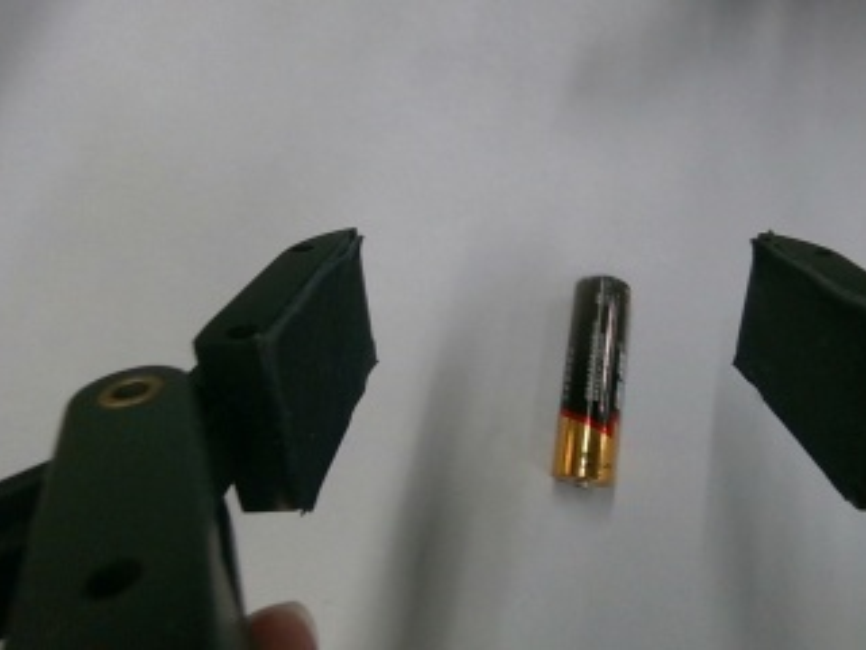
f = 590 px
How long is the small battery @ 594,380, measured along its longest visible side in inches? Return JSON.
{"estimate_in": 2}
